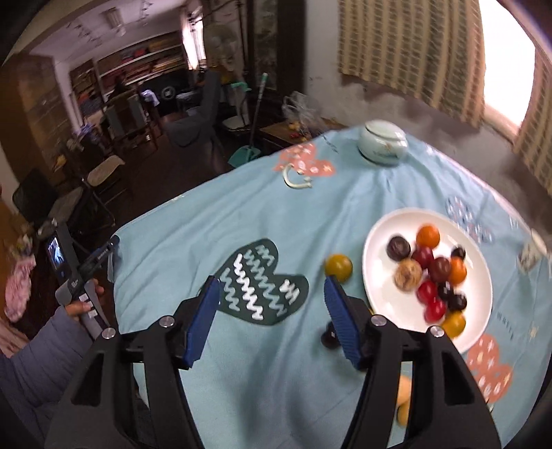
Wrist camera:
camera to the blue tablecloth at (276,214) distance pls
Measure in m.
The blue tablecloth at (276,214) sits about 0.376 m away.
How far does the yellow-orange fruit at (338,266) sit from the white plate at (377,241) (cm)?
Somewhere around 8.7 cm.
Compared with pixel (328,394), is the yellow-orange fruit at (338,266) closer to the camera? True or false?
false
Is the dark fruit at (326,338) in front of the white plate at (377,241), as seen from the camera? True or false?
true
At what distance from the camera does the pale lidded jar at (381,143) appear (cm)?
That's 43.2 cm.
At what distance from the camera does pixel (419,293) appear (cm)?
Estimated at 23.7 cm.
